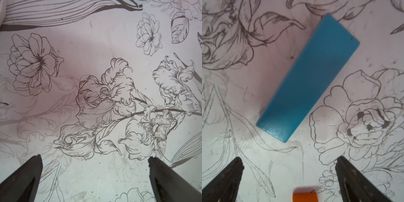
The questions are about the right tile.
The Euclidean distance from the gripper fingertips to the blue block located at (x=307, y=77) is 0.068 m.
